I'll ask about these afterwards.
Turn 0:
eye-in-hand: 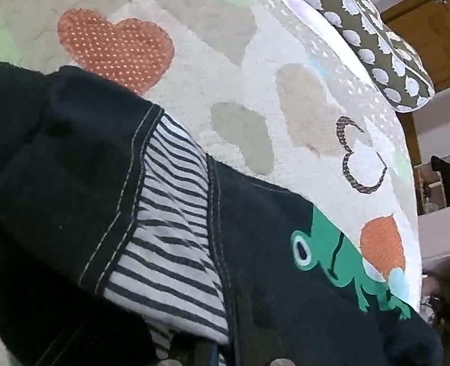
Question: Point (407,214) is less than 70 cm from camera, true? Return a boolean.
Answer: true

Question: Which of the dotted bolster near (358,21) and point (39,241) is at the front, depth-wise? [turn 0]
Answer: point (39,241)

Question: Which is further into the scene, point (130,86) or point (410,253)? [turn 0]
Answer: point (410,253)

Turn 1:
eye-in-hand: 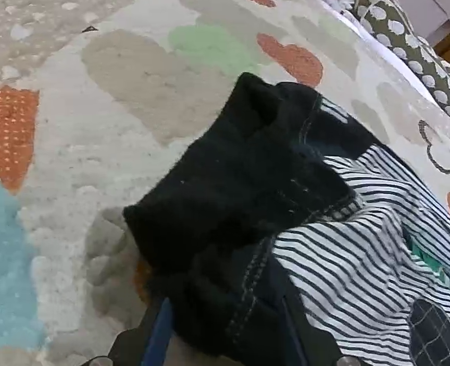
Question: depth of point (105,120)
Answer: 18.7 cm

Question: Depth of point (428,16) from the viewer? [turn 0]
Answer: 197.4 cm

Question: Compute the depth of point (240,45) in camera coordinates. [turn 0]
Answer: 30.0 cm

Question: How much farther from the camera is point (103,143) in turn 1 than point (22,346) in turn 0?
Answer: 7.3 cm

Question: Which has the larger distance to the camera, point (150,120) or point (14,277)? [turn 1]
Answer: point (150,120)

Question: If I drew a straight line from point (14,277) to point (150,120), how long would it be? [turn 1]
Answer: 12.7 cm

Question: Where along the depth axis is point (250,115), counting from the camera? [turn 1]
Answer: 21.8 cm

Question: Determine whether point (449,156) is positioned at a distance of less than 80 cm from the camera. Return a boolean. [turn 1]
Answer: true

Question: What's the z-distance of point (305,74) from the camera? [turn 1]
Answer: 33.9 cm

